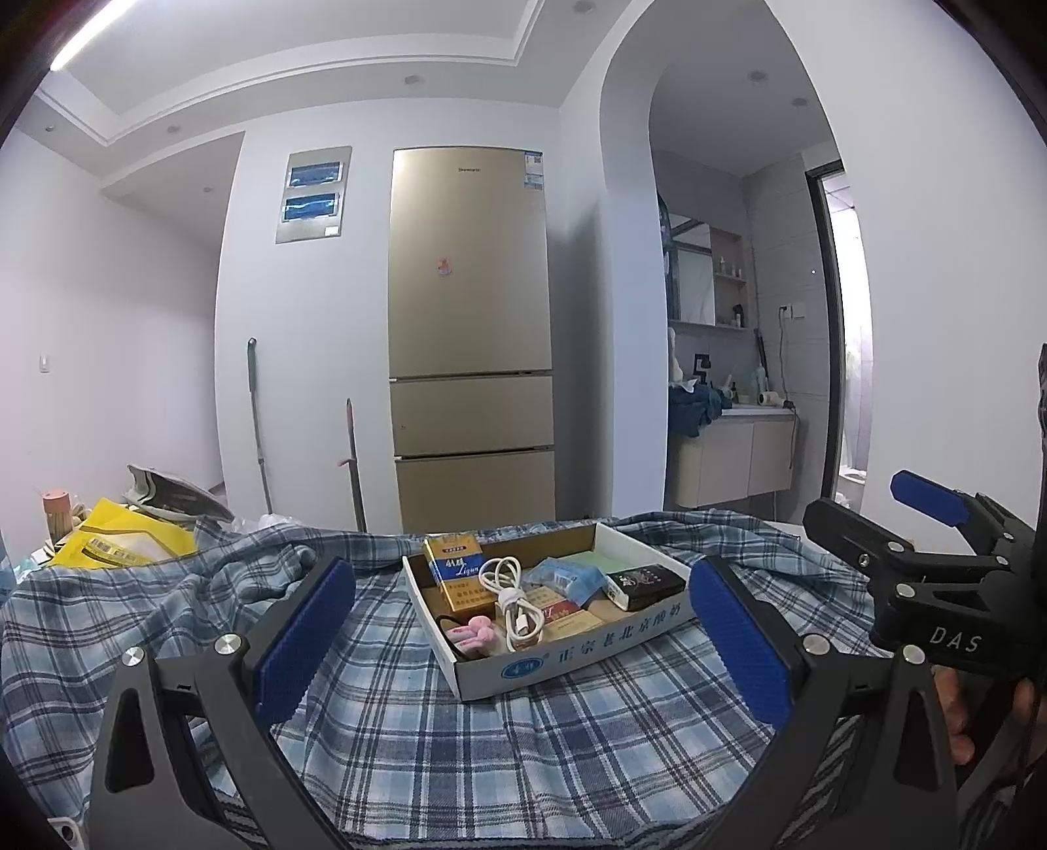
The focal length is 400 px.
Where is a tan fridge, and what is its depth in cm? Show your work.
Position in the image: (470, 355)
Edge pixels: (389, 341), (550, 336)
Span in pixels = √((550 - 389)² + (341 - 336)²) = 161 px
Actual span ≈ 51.0 cm
Depth = focal length × actual span / span in pixels = 400 × 51.0 / 161 = 126.7 cm
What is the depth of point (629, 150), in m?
1.29
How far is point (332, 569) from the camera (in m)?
0.10
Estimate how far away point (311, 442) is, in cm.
160.1
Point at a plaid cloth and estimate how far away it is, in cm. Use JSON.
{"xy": [630, 748], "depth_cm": 18.8}
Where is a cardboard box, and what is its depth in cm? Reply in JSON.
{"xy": [481, 677], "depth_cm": 23.3}
